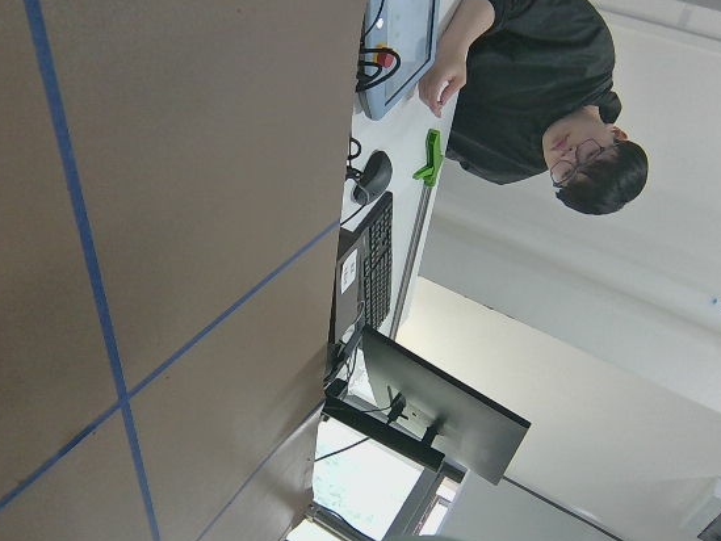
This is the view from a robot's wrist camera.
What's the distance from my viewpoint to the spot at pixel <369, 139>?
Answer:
Roughly 42.9 in from the viewpoint.
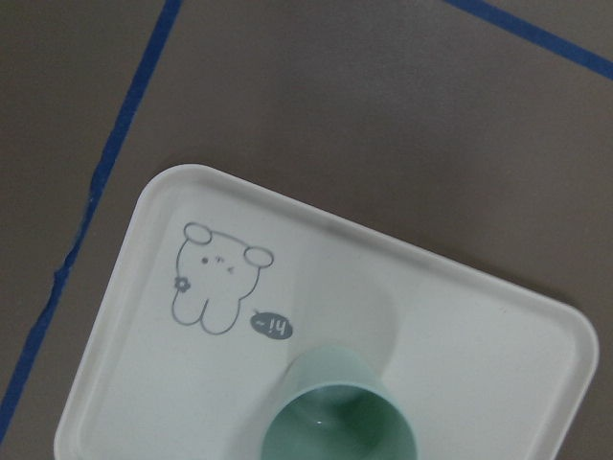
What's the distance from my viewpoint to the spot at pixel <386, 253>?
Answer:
Roughly 11.2 in from the viewpoint.
